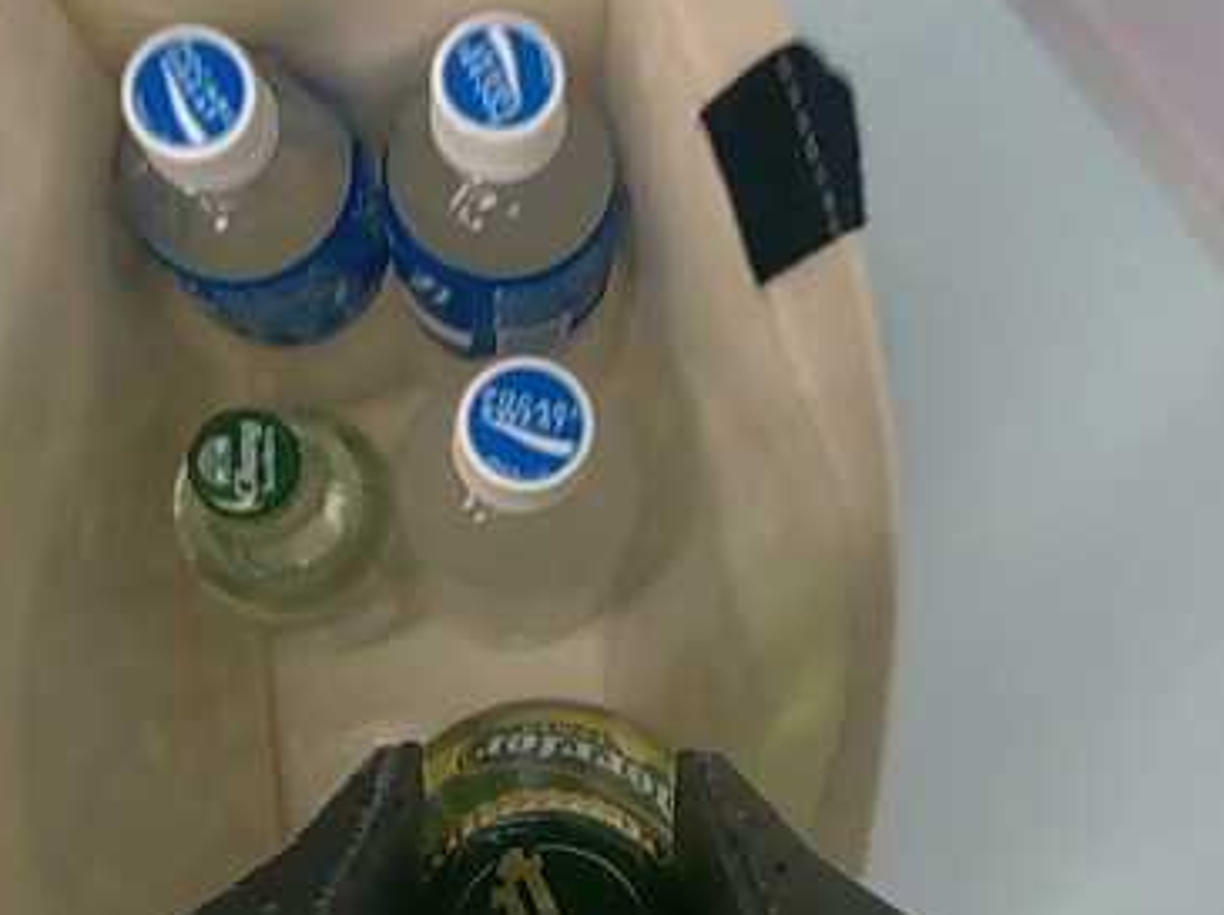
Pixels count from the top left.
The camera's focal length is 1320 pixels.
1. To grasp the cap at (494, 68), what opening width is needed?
2.9 centimeters
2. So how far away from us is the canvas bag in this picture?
31.1 centimeters
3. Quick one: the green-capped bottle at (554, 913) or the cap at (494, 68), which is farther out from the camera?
the cap
